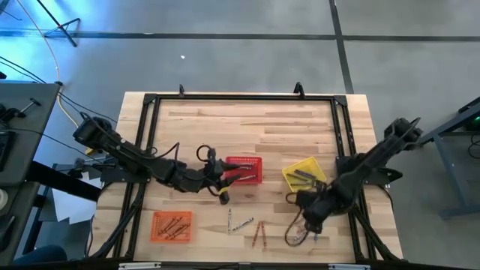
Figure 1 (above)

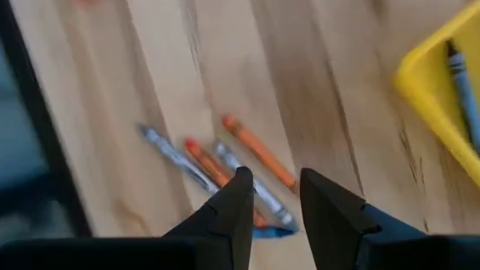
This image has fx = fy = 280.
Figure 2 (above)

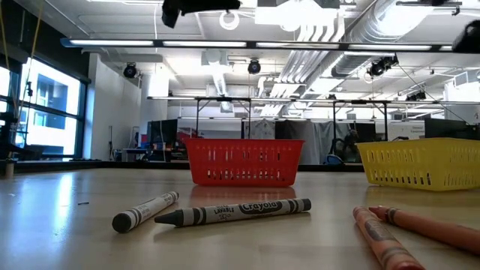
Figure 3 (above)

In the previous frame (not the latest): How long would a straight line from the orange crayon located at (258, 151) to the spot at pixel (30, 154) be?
198 mm

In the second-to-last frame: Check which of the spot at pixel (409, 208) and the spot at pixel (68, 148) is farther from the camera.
The spot at pixel (68, 148)

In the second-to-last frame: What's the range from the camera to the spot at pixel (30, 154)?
245 mm

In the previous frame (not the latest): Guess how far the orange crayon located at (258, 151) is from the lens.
201 mm

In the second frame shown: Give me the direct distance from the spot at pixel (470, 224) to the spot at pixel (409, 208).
44 mm

